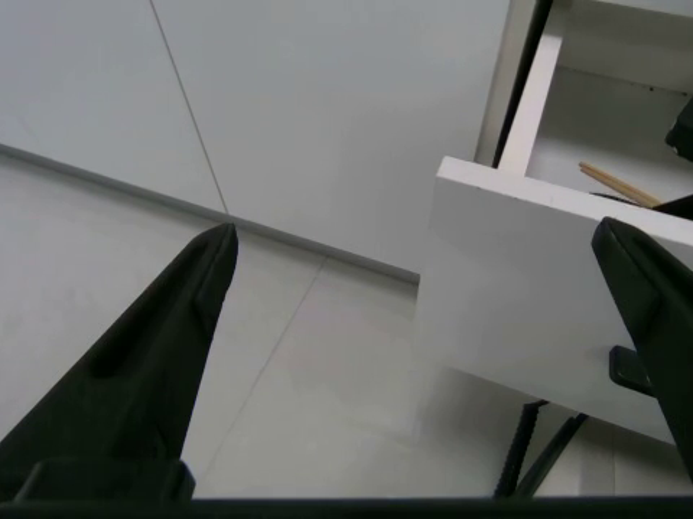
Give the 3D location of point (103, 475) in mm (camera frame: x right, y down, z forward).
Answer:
(-33, 30, 66)

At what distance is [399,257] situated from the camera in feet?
2.23

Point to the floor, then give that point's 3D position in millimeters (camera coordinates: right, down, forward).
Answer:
(97,202), at (-508, -117, 1001)

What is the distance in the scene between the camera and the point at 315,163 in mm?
610

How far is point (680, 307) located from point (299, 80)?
1.627ft

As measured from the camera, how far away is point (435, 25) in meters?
0.42

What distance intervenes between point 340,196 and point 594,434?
0.49m

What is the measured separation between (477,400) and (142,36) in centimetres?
66.7

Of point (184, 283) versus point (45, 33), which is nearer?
point (184, 283)

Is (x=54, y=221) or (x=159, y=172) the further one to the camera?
(x=54, y=221)

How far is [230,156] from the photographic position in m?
0.67

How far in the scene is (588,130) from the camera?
516mm

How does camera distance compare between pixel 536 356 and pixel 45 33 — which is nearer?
pixel 536 356

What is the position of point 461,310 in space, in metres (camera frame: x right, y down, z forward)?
(0.082, 0.036, 0.325)

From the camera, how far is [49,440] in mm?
71

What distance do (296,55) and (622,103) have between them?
0.39 metres

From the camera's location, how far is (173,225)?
3.125 feet

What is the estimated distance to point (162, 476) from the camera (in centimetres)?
6.8
